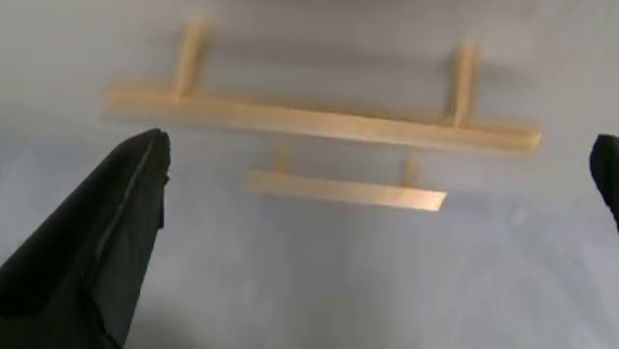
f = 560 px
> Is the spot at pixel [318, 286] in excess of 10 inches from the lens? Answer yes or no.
Yes
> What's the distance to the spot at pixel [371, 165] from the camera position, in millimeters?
431 millimeters
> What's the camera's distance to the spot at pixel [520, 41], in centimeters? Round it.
20 centimeters
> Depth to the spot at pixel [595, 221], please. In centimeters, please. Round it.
58 centimeters
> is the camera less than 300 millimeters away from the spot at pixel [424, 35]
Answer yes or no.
Yes
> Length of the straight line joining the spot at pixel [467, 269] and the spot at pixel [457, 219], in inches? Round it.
2 inches
